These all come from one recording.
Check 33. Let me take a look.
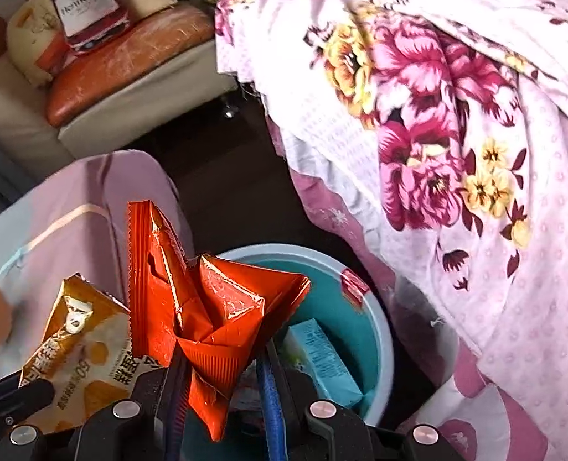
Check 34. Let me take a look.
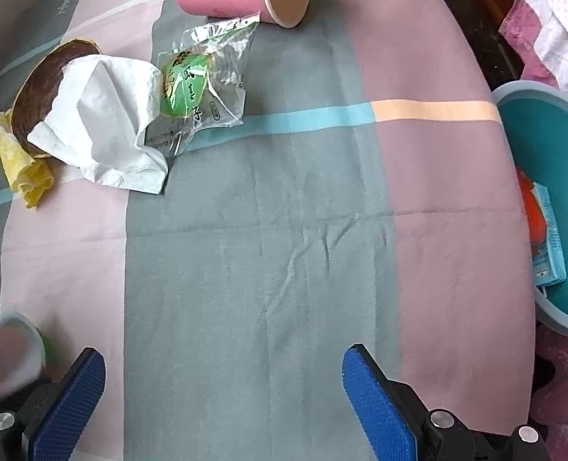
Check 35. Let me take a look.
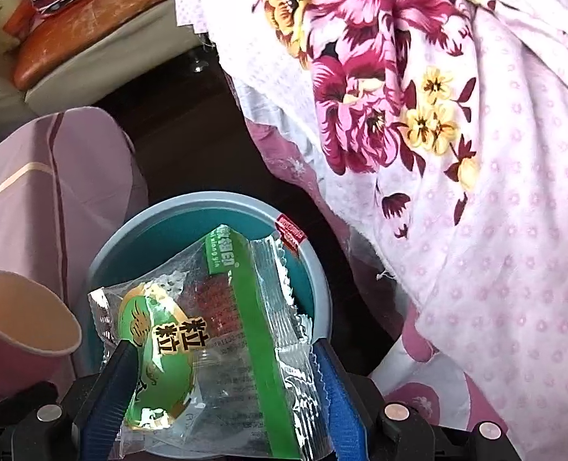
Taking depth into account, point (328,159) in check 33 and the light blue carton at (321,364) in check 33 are 28 centimeters apart.
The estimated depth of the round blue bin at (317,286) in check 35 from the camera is 25 centimeters.
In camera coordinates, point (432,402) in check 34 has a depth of 15 centimeters.
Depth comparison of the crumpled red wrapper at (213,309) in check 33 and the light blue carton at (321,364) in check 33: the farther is the light blue carton.
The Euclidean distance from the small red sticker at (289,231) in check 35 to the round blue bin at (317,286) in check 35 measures 5 centimeters.
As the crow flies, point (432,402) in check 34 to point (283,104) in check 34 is 19 centimeters.
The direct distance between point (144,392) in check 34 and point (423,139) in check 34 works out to 22 centimeters.
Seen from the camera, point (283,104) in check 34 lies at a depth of 20 centimeters.
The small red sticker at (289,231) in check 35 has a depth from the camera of 28 centimeters.
